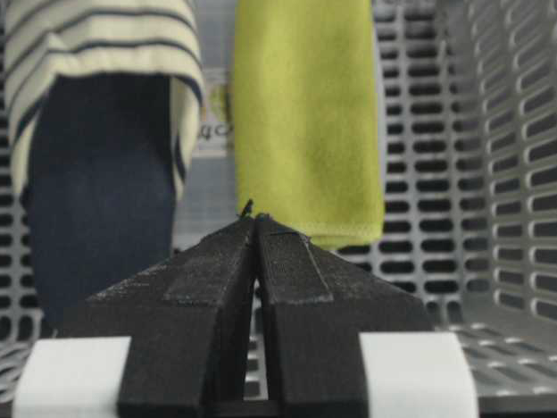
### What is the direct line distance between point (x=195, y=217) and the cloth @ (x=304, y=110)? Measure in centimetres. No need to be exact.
8 cm

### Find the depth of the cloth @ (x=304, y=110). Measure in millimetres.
302 mm

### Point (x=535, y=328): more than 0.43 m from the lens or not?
Nope

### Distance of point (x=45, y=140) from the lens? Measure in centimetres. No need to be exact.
29 cm

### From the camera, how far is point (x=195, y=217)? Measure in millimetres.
317 mm

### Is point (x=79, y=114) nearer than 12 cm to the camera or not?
Nope

